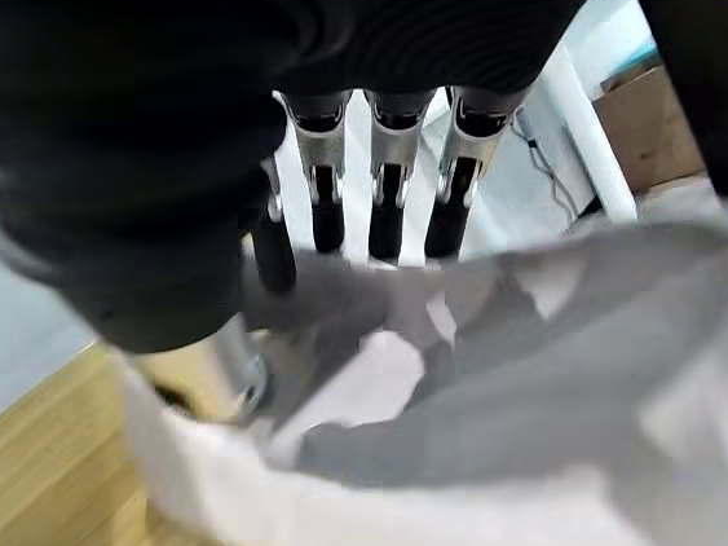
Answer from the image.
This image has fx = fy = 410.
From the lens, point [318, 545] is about 11.6 centimeters away.
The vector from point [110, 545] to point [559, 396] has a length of 19.2 centimeters.
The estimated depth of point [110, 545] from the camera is 17.1 centimeters.
